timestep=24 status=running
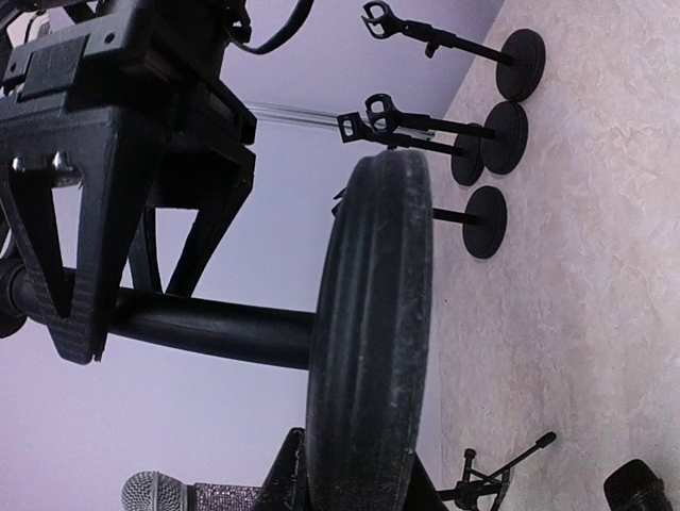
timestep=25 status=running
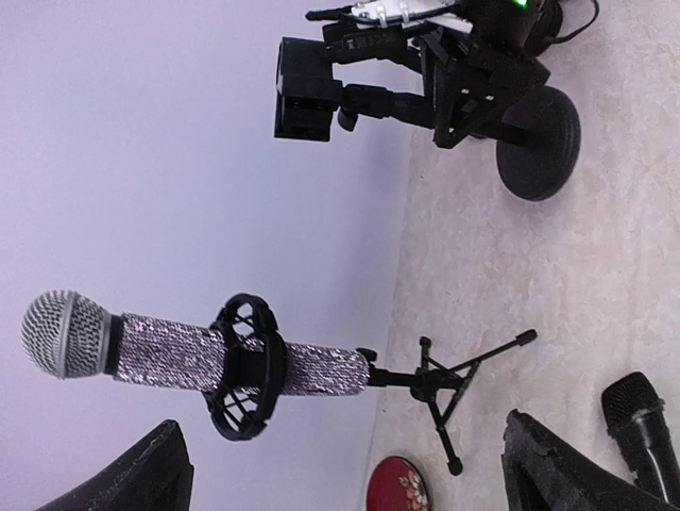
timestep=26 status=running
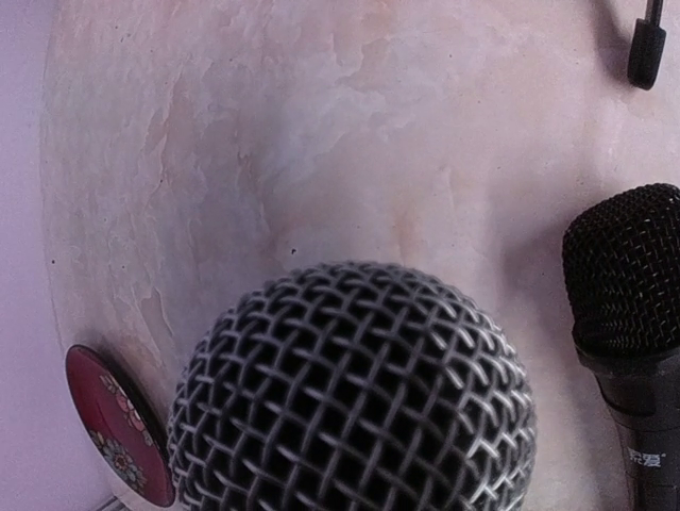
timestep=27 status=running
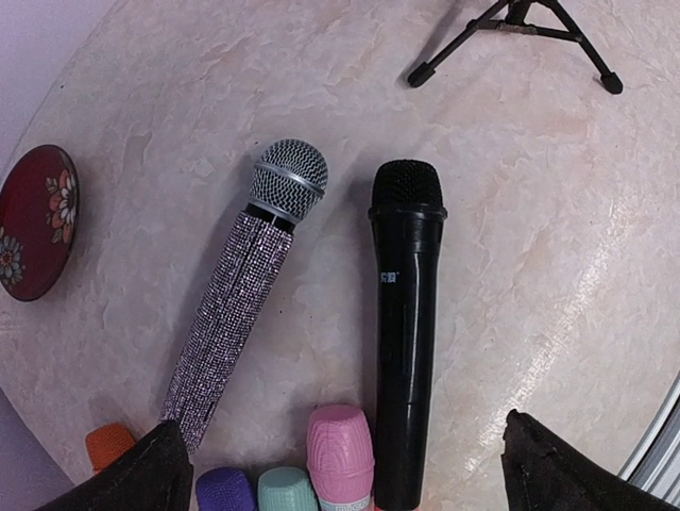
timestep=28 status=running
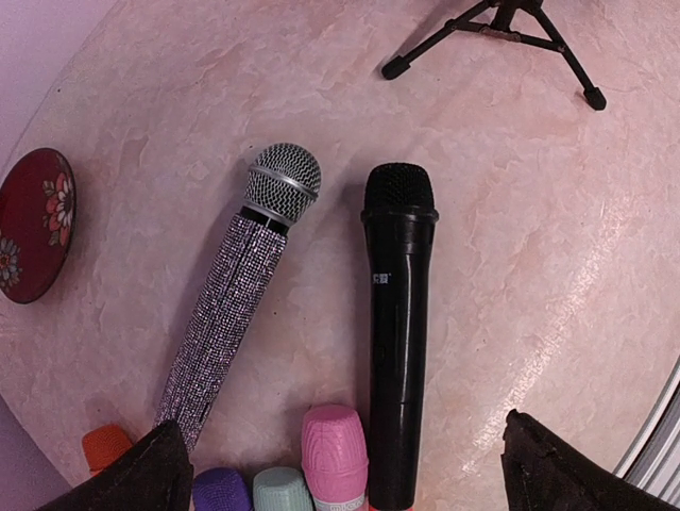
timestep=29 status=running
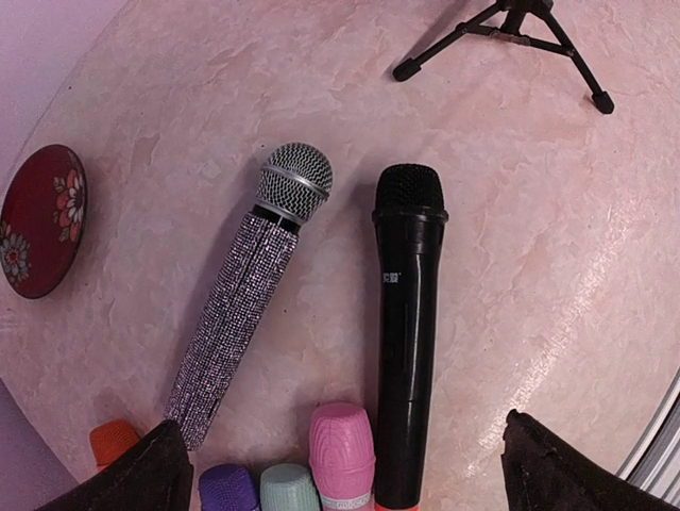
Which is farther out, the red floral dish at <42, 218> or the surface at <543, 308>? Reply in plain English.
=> I think the red floral dish at <42, 218>.
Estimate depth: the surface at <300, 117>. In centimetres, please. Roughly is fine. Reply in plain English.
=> 29 cm.
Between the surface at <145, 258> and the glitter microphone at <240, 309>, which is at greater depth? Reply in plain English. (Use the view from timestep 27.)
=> The surface at <145, 258>.
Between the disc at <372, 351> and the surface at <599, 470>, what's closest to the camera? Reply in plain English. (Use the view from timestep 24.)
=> Closer: the disc at <372, 351>
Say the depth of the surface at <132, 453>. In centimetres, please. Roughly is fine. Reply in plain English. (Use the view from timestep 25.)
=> It's roughly 7 cm from the lens.
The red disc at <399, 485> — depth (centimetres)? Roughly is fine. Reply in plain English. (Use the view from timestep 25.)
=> I'd say 46 cm.
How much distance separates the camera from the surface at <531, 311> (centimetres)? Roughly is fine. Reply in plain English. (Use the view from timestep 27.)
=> It's about 24 cm away.
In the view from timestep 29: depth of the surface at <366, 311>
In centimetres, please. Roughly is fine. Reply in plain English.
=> Roughly 26 cm.
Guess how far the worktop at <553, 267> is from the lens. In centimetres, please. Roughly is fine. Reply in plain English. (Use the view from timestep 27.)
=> That's 24 cm.
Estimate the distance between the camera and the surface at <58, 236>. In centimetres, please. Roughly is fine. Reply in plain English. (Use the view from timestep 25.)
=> 43 cm or so.
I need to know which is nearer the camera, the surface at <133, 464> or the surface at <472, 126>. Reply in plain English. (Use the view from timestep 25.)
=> The surface at <133, 464>.
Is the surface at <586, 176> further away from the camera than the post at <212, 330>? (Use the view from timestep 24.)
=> Yes.
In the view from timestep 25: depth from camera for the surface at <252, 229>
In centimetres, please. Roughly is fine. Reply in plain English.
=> Approximately 54 cm.
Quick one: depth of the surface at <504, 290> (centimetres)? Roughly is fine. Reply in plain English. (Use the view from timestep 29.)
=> 25 cm.
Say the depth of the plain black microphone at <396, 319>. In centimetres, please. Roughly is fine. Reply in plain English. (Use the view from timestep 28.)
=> 22 cm from the camera.
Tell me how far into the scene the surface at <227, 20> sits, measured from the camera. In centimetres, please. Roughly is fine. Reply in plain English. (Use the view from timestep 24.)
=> Its depth is about 12 cm.
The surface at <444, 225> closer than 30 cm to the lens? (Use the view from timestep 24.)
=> No.
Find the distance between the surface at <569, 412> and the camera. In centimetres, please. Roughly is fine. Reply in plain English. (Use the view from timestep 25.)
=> Its depth is about 28 cm.
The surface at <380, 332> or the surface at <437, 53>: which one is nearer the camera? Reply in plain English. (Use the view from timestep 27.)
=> The surface at <380, 332>, by the look of it.
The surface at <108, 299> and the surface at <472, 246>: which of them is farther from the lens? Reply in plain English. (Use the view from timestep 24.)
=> That would be the surface at <472, 246>.
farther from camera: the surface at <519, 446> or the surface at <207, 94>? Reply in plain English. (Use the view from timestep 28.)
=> The more distant is the surface at <207, 94>.
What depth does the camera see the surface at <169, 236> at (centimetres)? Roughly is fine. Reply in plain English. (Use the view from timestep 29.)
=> 29 cm or so.
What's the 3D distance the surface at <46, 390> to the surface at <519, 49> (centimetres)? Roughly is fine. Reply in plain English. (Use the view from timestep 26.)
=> Roughly 47 cm in a straight line.
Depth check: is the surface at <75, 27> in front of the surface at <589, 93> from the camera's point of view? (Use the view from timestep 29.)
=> No.
